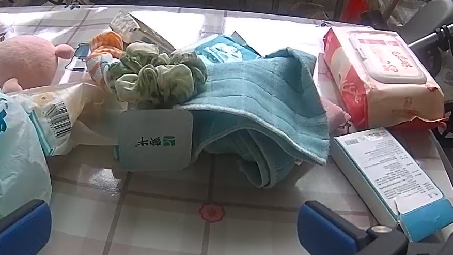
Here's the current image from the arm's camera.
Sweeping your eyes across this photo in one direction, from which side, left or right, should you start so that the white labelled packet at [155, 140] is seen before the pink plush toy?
right

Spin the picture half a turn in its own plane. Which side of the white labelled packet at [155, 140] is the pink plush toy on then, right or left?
right

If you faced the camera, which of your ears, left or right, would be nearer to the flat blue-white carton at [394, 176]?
left

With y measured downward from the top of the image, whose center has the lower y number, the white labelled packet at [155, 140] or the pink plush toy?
the pink plush toy

